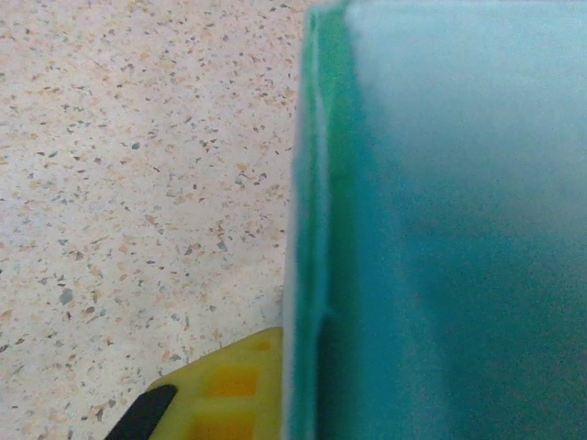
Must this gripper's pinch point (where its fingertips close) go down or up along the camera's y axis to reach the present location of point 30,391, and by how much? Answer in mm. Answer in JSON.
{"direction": "down", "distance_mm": 18}

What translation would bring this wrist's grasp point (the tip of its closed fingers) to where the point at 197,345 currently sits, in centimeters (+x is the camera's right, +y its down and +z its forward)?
(-3.3, 0.7, 2.3)

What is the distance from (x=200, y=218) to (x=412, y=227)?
3.23 inches

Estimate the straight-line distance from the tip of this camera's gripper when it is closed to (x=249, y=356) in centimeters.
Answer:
2.1

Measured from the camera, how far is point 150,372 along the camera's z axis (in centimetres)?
11.2

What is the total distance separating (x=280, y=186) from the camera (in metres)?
0.143

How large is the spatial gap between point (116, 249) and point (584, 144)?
0.665ft

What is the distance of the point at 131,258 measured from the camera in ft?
0.415

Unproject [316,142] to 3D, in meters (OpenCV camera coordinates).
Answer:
(0.010, -0.033, 0.155)

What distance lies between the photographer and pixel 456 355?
120 mm

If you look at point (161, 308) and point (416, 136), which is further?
point (416, 136)

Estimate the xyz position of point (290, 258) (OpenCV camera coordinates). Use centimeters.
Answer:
(-0.1, 1.5, 13.3)

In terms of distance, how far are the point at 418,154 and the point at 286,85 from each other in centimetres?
6.7

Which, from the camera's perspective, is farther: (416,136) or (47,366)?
(416,136)

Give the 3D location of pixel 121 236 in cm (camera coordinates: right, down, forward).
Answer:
(-6.3, 0.6, 12.9)

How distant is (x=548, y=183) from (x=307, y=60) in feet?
0.399

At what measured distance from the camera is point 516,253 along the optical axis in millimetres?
136

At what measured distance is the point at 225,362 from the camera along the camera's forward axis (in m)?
0.073

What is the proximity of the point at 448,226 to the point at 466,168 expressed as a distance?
31 mm

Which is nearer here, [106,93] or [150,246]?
[150,246]

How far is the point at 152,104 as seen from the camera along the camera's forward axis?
0.154 metres

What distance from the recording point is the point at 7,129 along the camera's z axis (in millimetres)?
144

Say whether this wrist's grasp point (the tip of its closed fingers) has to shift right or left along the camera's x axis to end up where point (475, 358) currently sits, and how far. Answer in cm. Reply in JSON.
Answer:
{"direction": "right", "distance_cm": 6.0}

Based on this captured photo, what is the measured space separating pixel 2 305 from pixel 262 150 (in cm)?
10.6

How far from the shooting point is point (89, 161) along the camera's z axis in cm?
14.1
